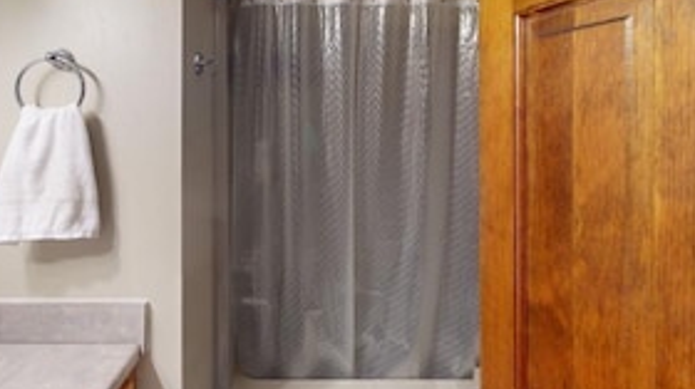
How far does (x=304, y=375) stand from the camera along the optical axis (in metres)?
2.26

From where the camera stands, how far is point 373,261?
2.22 m

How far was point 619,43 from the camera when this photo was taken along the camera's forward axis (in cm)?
61

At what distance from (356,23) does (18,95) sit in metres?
1.17

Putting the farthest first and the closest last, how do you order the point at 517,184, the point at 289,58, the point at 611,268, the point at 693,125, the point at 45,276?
the point at 289,58 → the point at 45,276 → the point at 517,184 → the point at 611,268 → the point at 693,125

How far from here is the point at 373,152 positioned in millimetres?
2123

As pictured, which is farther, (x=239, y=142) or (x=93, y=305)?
(x=239, y=142)

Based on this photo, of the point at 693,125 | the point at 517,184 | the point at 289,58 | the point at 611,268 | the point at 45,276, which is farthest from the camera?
the point at 289,58

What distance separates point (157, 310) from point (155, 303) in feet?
0.07

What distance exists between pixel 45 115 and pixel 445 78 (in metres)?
1.40

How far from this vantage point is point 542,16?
74 centimetres

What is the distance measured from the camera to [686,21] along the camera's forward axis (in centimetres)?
51

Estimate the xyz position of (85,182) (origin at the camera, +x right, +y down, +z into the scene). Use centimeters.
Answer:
(-67, -4, 135)

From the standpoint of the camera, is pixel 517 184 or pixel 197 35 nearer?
pixel 517 184

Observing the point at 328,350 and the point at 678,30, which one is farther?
the point at 328,350

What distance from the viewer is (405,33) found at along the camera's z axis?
2022mm

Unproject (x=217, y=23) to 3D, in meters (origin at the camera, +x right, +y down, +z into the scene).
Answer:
(-0.48, -0.62, 1.82)

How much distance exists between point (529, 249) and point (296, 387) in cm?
160

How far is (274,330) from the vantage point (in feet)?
7.33

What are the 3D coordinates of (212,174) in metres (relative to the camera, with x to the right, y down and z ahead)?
(-0.47, -0.09, 1.84)

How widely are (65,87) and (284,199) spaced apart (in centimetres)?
95

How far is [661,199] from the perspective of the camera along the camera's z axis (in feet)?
1.86

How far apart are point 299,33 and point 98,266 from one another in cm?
107
